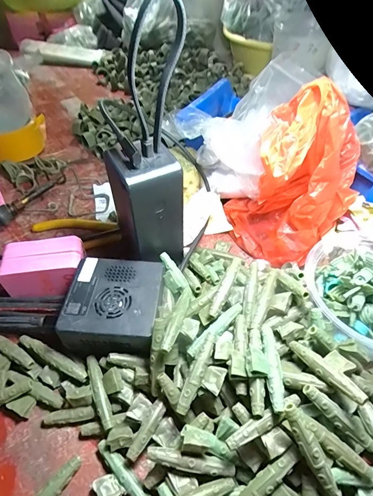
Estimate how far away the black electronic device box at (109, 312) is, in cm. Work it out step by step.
Edge pixels: (60, 310), (157, 310)
True span ≈ 8.3 cm
Span in the image = 157 - 60 = 97 px
Focal length ≈ 310 px
Distance = focal length × true span / span in the image = 310 × 8.3 / 97 = 26.5 cm
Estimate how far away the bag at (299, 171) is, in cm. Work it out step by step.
Edge pixels: (337, 87), (253, 258)
True span ≈ 18.1 cm
Span in the image = √((337 - 253)² + (258 - 87)²) = 191 px
Distance = focal length × true span / span in the image = 310 × 18.1 / 191 = 29.4 cm
